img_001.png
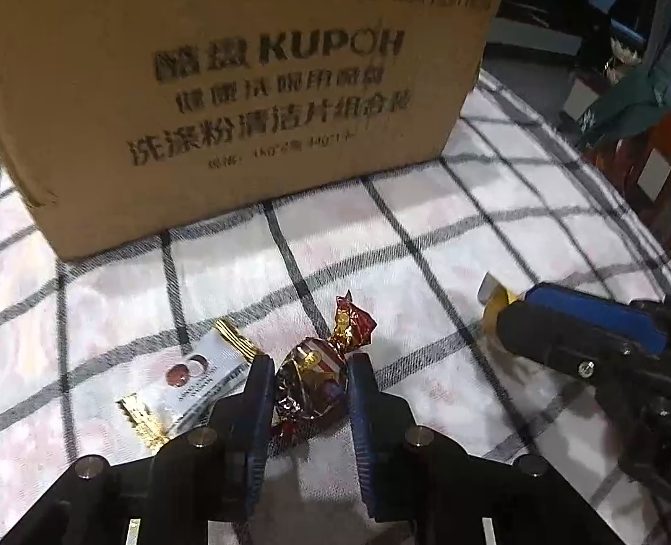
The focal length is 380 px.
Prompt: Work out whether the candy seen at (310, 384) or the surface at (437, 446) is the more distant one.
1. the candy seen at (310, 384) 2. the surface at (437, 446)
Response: 1. the candy seen at (310, 384)

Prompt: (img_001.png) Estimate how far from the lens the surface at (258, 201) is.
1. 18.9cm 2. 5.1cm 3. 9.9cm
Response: 1. 18.9cm

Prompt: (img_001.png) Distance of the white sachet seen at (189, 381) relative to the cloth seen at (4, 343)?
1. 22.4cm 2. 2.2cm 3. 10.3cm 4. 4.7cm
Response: 3. 10.3cm

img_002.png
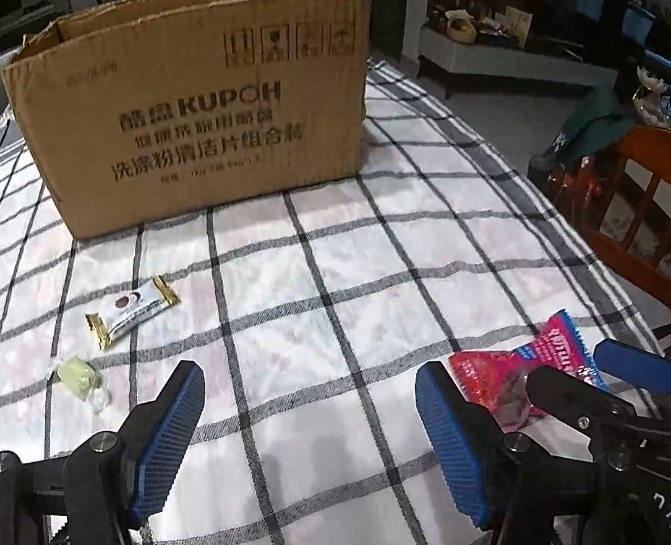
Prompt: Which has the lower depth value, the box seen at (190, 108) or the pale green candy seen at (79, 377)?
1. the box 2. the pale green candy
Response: 2. the pale green candy

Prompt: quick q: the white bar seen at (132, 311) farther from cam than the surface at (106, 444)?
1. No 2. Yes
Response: 2. Yes

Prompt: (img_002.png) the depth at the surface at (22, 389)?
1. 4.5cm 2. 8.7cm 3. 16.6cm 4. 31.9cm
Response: 3. 16.6cm

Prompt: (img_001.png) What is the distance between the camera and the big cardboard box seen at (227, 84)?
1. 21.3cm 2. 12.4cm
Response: 2. 12.4cm

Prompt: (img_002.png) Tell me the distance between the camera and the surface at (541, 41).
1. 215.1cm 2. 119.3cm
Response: 1. 215.1cm

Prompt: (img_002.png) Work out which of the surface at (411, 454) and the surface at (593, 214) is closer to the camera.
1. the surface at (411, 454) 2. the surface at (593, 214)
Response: 1. the surface at (411, 454)

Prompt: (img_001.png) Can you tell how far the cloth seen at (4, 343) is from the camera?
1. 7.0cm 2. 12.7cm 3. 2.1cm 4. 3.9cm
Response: 2. 12.7cm

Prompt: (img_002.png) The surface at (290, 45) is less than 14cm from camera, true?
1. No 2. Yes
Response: 1. No

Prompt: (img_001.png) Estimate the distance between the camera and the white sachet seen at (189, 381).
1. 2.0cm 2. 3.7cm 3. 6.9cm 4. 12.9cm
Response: 4. 12.9cm

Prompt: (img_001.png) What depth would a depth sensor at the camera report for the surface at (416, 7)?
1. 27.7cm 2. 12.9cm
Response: 2. 12.9cm

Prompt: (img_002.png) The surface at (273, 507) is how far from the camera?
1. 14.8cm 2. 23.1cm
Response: 1. 14.8cm

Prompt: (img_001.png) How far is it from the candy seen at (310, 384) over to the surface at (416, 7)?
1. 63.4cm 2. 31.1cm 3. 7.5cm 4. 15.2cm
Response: 4. 15.2cm

